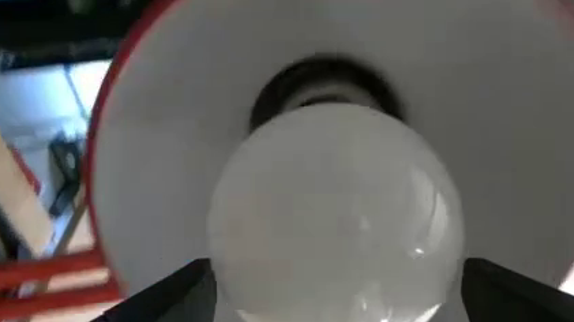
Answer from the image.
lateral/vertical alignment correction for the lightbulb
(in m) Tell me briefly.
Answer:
Go 0.003 m left and 0.019 m up.
